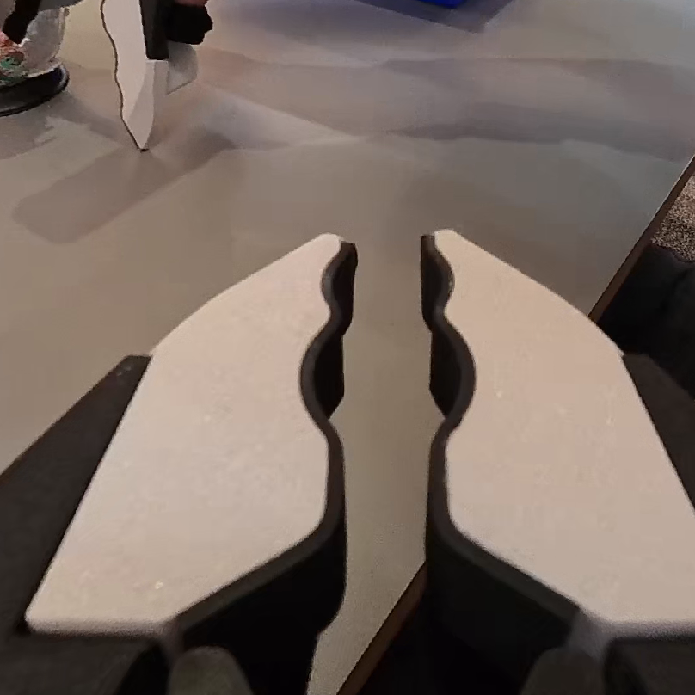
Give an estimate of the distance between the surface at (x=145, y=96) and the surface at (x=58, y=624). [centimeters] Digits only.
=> 38.1
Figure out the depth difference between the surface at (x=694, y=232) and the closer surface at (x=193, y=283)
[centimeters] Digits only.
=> 106.1
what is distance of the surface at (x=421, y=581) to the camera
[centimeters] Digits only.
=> 25.2
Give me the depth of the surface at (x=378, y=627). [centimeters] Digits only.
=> 23.7
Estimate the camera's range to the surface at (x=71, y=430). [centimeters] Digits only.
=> 8.6
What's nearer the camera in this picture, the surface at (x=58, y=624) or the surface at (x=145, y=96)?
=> surface at (x=58, y=624)
